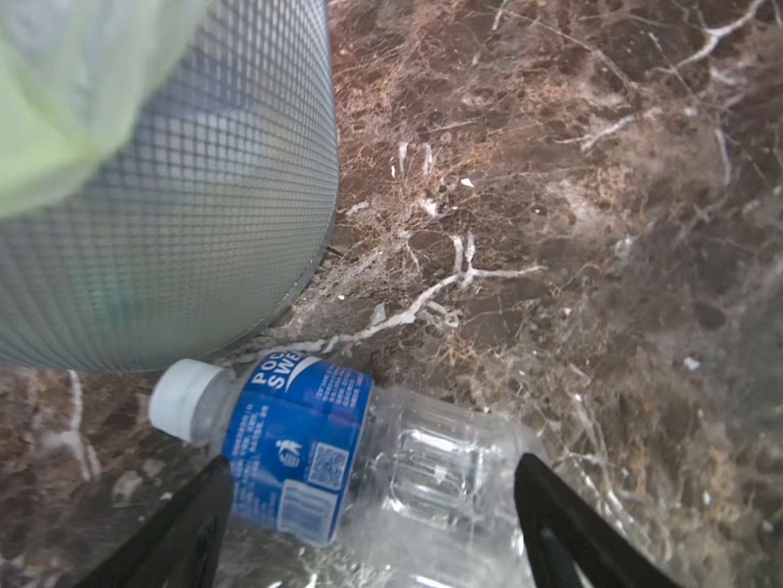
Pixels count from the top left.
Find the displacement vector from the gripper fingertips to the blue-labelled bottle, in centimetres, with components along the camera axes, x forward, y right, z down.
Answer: (7.6, 0.6, 4.0)
